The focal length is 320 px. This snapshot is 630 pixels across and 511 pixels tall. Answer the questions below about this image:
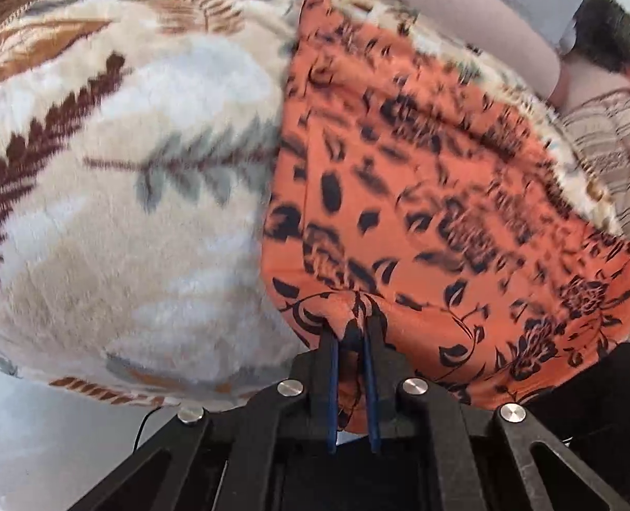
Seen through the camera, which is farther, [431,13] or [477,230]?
[431,13]

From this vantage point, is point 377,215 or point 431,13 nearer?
point 377,215

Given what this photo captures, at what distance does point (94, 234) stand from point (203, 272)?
6.6cm

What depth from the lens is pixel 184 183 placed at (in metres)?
0.170

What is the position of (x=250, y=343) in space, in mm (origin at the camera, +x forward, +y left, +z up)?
(170, 37, -49)

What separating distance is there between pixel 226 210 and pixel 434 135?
8.86 inches

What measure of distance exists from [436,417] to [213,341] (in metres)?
0.131

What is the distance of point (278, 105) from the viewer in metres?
0.218

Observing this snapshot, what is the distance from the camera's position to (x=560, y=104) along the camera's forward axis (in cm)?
71.7

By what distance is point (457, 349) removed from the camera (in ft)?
0.585

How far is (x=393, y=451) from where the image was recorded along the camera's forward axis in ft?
0.222

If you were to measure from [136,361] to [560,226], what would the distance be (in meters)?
0.510

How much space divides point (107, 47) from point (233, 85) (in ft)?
0.416

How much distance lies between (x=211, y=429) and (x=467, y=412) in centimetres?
6.5

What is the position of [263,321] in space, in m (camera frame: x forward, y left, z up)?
(0.170, 0.029, -0.036)

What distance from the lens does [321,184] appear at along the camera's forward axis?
19.5 cm

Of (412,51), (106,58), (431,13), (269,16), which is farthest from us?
(431,13)

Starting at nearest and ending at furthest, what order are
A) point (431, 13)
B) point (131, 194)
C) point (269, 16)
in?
point (131, 194), point (269, 16), point (431, 13)

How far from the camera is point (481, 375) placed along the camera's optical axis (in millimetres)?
192

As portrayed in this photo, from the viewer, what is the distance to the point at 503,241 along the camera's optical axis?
0.265 m

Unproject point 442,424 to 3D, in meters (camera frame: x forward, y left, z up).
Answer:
(0.062, -0.029, -0.040)

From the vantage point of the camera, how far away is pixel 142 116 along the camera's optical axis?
0.570 feet

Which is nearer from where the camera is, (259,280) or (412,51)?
(259,280)
